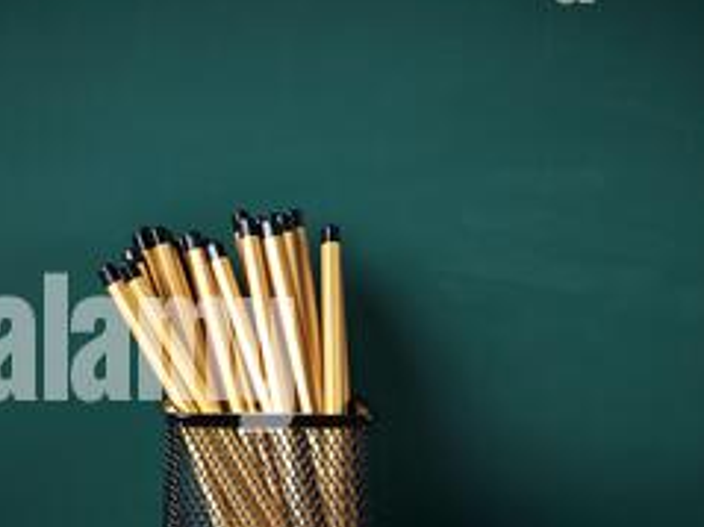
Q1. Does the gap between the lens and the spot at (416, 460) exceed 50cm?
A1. yep

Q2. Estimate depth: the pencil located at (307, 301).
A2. about 88.7cm

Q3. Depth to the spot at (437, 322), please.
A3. about 96.4cm

